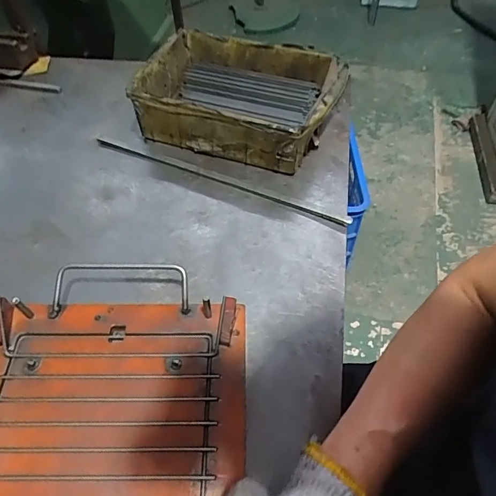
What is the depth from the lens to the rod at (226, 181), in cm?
54.2
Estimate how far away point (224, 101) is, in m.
0.550
